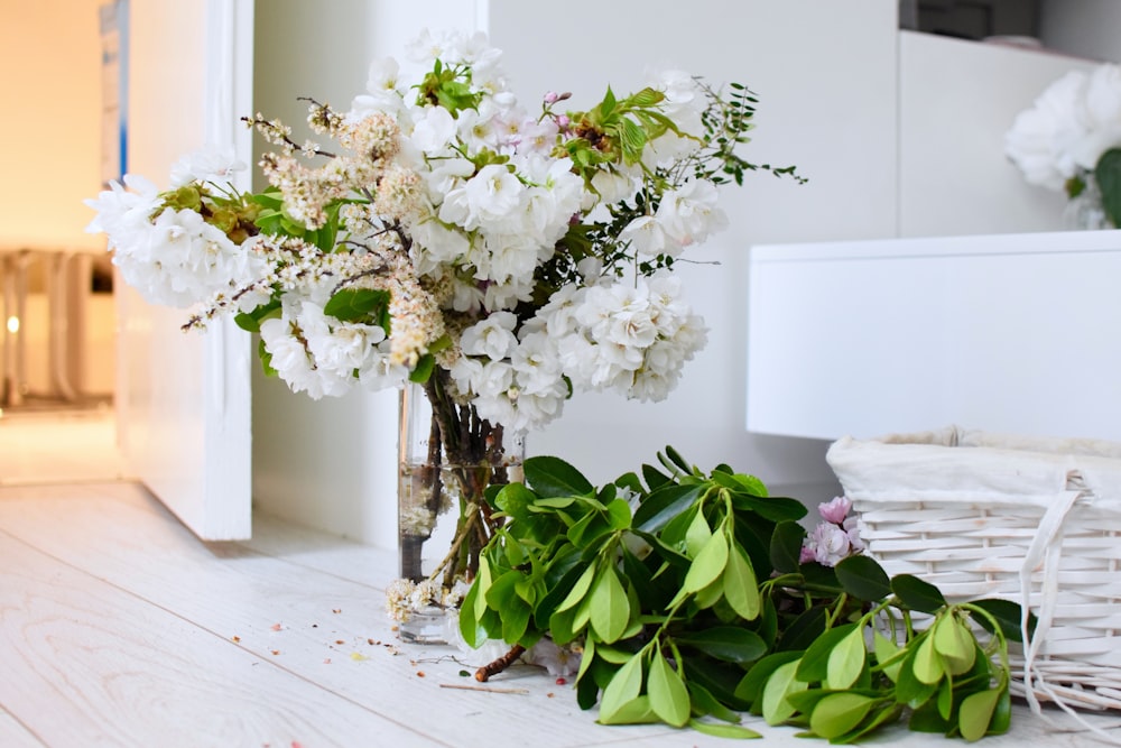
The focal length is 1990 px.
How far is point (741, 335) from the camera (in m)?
2.173
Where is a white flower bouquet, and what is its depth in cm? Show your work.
Location: (453, 251)
Endpoints: (122, 274), (800, 178)
Size in the image = √((800 - 122)² + (274 - 178)²) = 685 px
Real size ≈ 52.1 cm
Depth = focal length · real size / size in the image = 1990 · 52.1 / 685 = 151.4 cm
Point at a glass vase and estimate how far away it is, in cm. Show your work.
Location: (444, 500)
Endpoints: (431, 642), (446, 372)
Size in the image = √((446 - 431)² + (642 - 372)²) = 270 px
Real size ≈ 21.7 cm
Depth = focal length · real size / size in the image = 1990 · 21.7 / 270 = 159.9 cm
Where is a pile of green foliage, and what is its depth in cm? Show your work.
Location: (729, 609)
Endpoints: (487, 546), (1007, 685)
Size in the image = √((1007 - 487)² + (685 - 546)²) = 538 px
Real size ≈ 38.8 cm
Depth = focal length · real size / size in the image = 1990 · 38.8 / 538 = 143.5 cm
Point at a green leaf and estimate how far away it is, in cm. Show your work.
Location: (725, 643)
Endpoints: (674, 637), (766, 649)
Size in the image = √((766 - 674)² + (649 - 637)²) = 93 px
Real size ≈ 6.6 cm
Depth = focal length · real size / size in the image = 1990 · 6.6 / 93 = 141.2 cm
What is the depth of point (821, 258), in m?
2.066
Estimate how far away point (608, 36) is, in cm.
204.9
